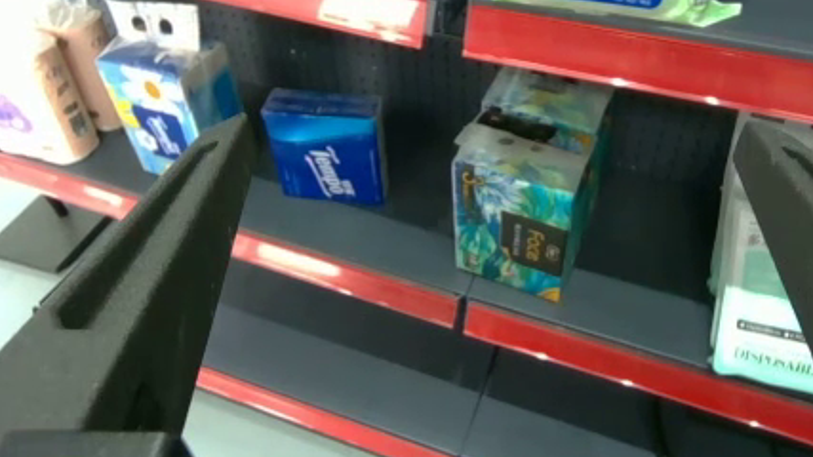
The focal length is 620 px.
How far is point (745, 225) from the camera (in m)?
0.685
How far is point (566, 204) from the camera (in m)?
0.616
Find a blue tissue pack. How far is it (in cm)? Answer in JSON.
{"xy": [320, 145], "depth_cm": 79.4}
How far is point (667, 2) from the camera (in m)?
0.421
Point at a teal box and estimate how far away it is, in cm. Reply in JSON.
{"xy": [528, 187], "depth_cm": 62.4}
